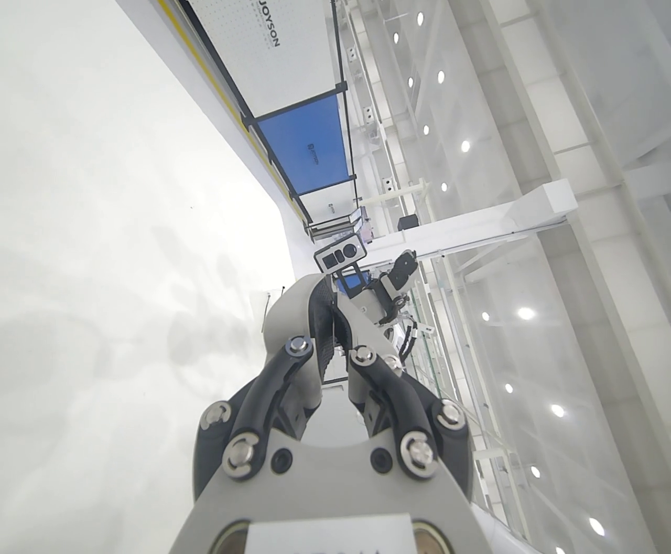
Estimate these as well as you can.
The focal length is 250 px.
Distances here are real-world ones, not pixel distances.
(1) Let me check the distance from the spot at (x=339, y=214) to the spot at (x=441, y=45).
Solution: 303.0 cm
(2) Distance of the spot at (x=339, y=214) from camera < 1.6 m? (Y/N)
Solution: N
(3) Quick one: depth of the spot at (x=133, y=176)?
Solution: 24.1 cm
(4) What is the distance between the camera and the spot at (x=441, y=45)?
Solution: 351.9 cm
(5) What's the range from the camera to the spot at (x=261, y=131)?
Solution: 219.1 cm
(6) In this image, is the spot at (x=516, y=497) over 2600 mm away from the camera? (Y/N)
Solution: Y
